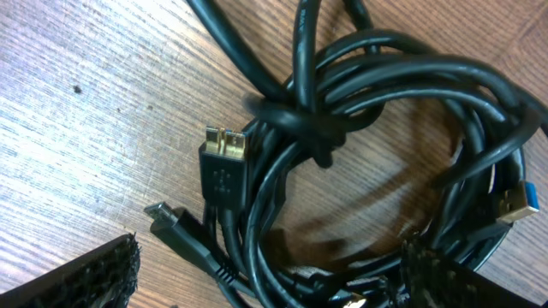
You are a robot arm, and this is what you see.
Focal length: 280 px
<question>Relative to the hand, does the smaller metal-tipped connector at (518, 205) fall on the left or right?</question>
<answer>right</answer>
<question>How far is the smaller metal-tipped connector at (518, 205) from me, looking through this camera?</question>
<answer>around 3.9 inches</answer>
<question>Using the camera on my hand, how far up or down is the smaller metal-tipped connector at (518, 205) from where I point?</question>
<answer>up 0.5 inches</answer>
